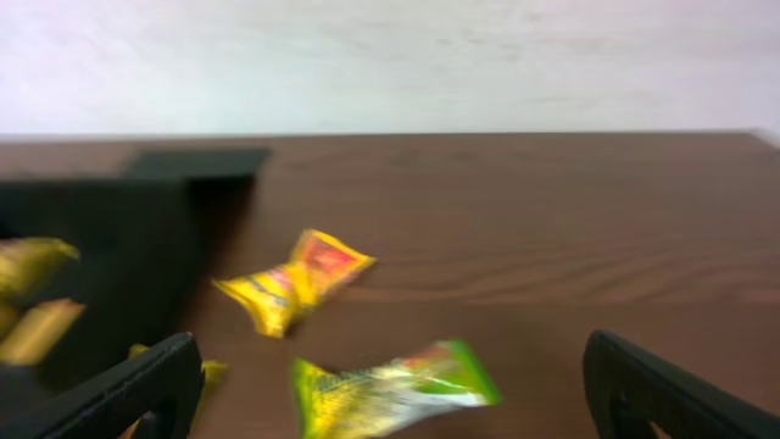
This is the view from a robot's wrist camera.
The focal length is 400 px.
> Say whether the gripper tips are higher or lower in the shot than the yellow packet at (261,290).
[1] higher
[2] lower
2
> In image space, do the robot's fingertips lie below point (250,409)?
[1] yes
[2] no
2
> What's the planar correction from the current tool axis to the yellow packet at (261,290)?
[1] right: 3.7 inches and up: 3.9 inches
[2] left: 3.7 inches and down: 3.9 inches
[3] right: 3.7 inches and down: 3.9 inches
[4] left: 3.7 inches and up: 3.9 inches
2
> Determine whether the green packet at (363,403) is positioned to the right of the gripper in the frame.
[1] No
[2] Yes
1
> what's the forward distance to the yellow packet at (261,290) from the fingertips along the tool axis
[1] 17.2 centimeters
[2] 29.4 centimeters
1
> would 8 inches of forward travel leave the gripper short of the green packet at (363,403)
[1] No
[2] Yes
1
